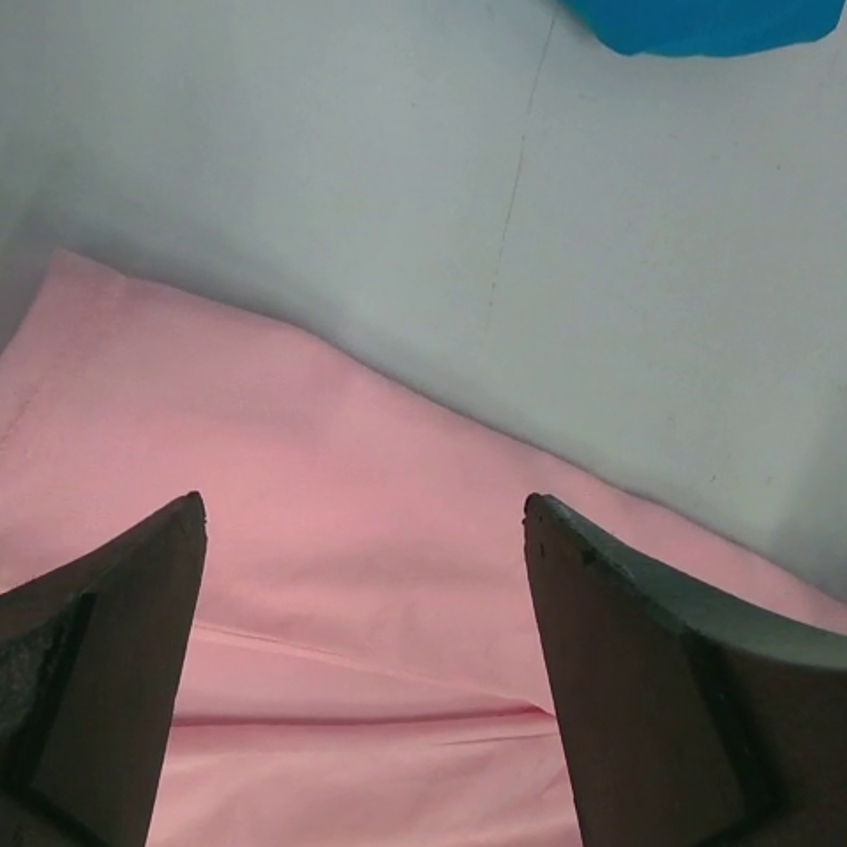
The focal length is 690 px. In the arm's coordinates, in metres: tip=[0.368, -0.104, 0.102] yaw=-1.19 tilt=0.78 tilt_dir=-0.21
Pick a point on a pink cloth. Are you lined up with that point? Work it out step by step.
Pink cloth: at (366, 701)
Going straight down, the gripper lands at: (232, 423)
Error right in the image ≈ 0.052 m
Error up in the image ≈ -0.129 m
Image right, in the arm's axes = (cos(yaw), sin(yaw)) = (cos(-1.19), sin(-1.19)) = (0.372, -0.928)
Image up, in the arm's axes = (-sin(yaw), cos(yaw)) = (0.928, 0.372)
Move = error right * image right + error up * image up = 0.052 * (0.372, -0.928) + (-0.129) * (0.928, 0.372) = (-0.100, -0.096) m
Target = tip + move = (0.368, -0.104) + (-0.100, -0.096) = (0.268, -0.200) m
Distance to move = sqrt((-0.100)^2 + (-0.096)^2) = 0.139 m
Lined up (within 0.02 m)? 0.139 >= 0.02, so no
